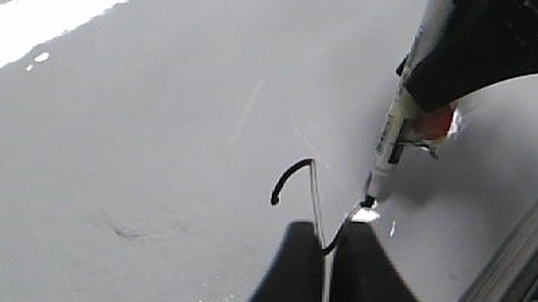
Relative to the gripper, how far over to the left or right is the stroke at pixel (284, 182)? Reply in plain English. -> The lateral move that lines the hand up with the stroke at pixel (284, 182) is 20 millimetres left.
